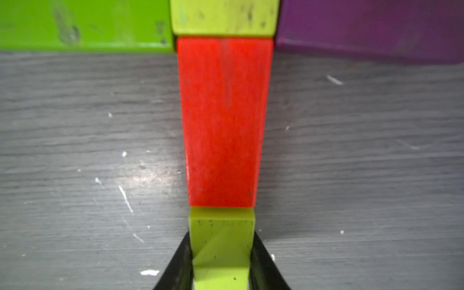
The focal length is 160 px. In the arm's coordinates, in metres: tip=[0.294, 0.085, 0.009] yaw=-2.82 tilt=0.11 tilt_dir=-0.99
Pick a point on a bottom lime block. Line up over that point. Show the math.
Bottom lime block: at (222, 226)
Where the gripper would land: (225, 238)
Error right in the picture ≈ -0.001 m
Error up in the picture ≈ 0.026 m
Picture right, in the arm's axes = (cos(yaw), sin(yaw)) = (cos(-2.82), sin(-2.82)) = (-0.949, -0.316)
Picture up, in the arm's axes = (-sin(yaw), cos(yaw)) = (0.316, -0.949)
Move = error right × picture right + error up × picture up = -0.001 × (-0.949, -0.316) + 0.026 × (0.316, -0.949) = (0.009, -0.024) m
New position = tip + move = (0.294, 0.085) + (0.009, -0.024) = (0.303, 0.061) m
Distance to move = √(0.009² + (-0.024)²) = 0.026 m
Lined up to begin with (within 0.02 m)? 0.026 ≥ 0.02, so no
